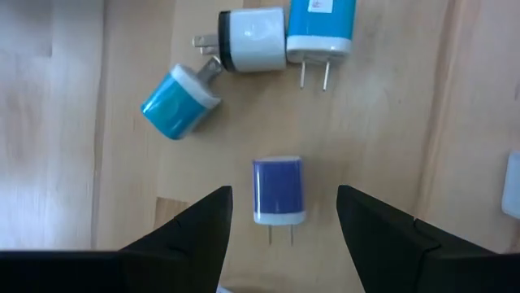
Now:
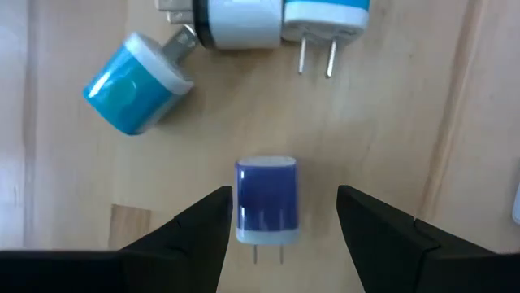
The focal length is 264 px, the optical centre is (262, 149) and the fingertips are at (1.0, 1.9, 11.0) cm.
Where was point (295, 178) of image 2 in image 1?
[300, 171]
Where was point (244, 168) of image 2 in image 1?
[259, 164]
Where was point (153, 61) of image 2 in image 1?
[190, 84]
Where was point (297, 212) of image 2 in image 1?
[303, 198]
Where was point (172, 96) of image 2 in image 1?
[204, 109]
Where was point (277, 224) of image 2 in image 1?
[287, 208]
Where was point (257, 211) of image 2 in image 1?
[270, 198]
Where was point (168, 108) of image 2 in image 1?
[201, 119]
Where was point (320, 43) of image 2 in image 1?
[319, 63]
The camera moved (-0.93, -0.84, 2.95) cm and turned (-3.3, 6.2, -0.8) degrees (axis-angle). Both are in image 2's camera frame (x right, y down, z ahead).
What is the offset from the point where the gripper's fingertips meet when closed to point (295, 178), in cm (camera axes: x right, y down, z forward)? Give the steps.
Match in image 1: (300, 171)
Lens distortion: small
Without the rotation = (300, 171) rotated by (3.3, -6.2, 0.8) degrees = (271, 156)
Parallax in x = 271 - 295 = -24 px
Pixels from centre = 271 - 262 = 9 px
Depth = (focal length * move right - pixels from centre * move ahead) / parallax = (264 * (-0.93) - 9 * 2.95) / (-24) = (-245.52 - 26.55) / (-24) = -272.07 / (-24) = 11.3 cm
Right of the camera = (x - centre x) * depth / focal length = (295 - 262) * 11.3 / 264 = 1.4 cm
Down from the camera = (y - centre y) * depth / focal length = (178 - 149) * 11.3 / 264 = 1.2 cm
From the fingertips = (right, down, depth) - fingertips = (1.4, 1.2, 11.3) - (1.0, 1.9, 11.0) = (0.4, -0.7, 0.3) cm
Would closing now pinch that exact spot? maybe
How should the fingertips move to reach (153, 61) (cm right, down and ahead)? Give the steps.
Match in image 1: (190, 84)
Lens distortion: small
Without the rotation = (190, 84) rotated by (3.3, -6.2, 0.8) degrees = (158, 64)
Parallax in x = 158 - 153 = 5 px, too small to triangulate
Depth by eye ~ 9.9 cm
Right of the camera = (x - centre x) * depth / focal length = (153 - 262) * 9.9 / 264 = -4.1 cm
Down from the camera = (y - centre y) * depth / focal length = (61 - 149) * 9.9 / 264 = -3.3 cm
From the fingertips = (right, down, depth) - fingertips = (-4.1, -3.3, 9.9) - (1.0, 1.9, 11.0) = (-5.1, -5.2, -1.1) cm
Would closing now pinch that exact spot? no
